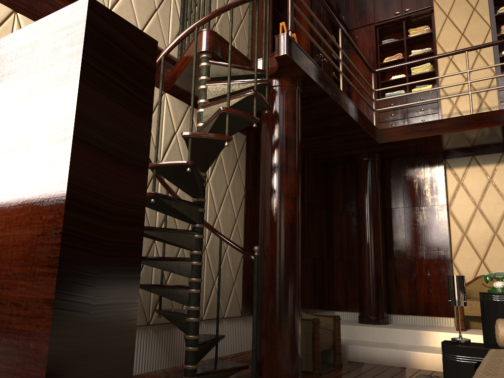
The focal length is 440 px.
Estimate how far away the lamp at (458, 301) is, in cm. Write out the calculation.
Endpoints: (455, 275), (460, 343)
Physical size: about 41.1 cm
Apparent size = sqrt((460 - 455)^2 + (343 - 275)^2) = 68 px
Depth = focal length * physical size / apparent size = 440 * 41.1 / 68 = 265.9 cm
